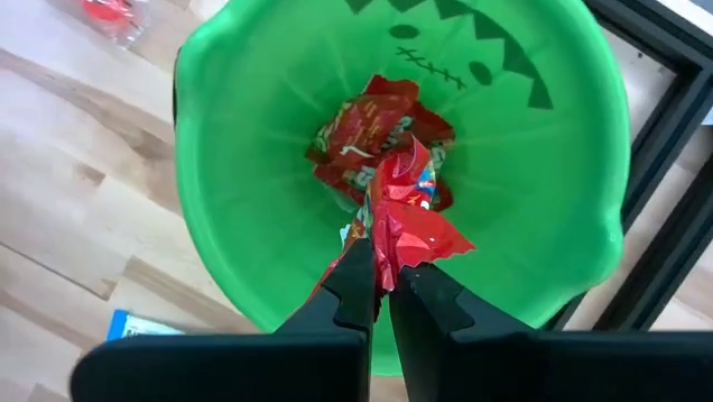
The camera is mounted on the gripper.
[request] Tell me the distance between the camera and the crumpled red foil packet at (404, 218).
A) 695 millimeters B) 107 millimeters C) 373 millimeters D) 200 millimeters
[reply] B
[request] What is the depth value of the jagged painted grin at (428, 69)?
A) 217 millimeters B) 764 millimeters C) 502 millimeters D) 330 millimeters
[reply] A
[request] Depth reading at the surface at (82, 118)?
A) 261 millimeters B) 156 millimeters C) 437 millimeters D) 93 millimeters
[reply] A
